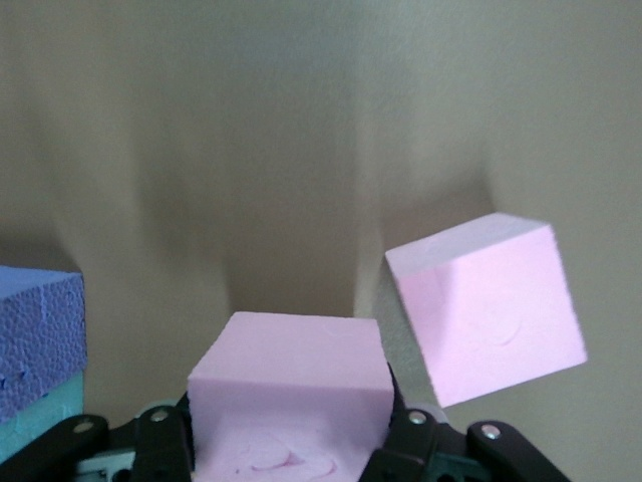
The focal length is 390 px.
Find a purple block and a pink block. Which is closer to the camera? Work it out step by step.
Purple block: pixel (43, 346), depth ≈ 20.0 cm
Pink block: pixel (483, 288), depth ≈ 15.6 cm
Depths: 15.6 < 20.0
Closer: pink block
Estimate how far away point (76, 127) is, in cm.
21.3
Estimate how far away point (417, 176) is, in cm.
20.7
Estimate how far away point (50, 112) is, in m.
0.21
